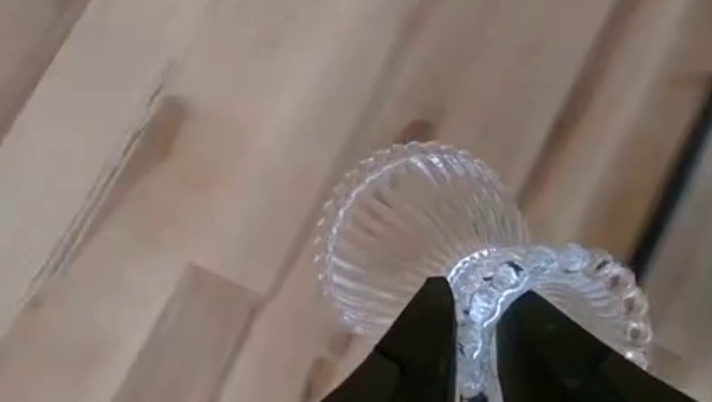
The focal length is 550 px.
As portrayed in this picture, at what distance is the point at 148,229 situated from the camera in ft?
0.843

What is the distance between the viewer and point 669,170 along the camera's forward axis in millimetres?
307

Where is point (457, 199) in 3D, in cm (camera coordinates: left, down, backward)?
(-2.7, 0.0, -14.2)

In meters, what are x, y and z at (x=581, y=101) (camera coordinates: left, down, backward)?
(-0.127, -0.056, -0.294)

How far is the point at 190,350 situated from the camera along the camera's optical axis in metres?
0.264

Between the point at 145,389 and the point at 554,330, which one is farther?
the point at 145,389

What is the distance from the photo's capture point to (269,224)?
267 millimetres

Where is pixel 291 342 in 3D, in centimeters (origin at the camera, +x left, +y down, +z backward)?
(3.1, 6.9, -27.2)

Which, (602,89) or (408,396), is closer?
(408,396)

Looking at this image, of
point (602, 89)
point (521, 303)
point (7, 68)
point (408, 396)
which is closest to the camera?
point (408, 396)

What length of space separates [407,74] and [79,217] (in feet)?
0.531

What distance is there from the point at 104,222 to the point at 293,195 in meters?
0.081

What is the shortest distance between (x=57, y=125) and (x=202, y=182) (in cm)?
6.1

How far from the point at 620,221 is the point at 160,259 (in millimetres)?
246

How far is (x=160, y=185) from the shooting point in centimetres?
25.7

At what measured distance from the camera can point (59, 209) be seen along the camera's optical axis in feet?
0.822

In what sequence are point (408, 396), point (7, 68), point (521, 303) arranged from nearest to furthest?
point (408, 396)
point (521, 303)
point (7, 68)

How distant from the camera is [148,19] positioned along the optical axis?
0.251 m

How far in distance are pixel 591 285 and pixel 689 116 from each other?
26.2cm

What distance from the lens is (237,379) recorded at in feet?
0.881

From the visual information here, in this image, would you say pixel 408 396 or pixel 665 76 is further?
pixel 665 76

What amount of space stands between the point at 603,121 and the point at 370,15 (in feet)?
0.473

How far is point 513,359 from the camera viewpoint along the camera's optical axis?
81 mm
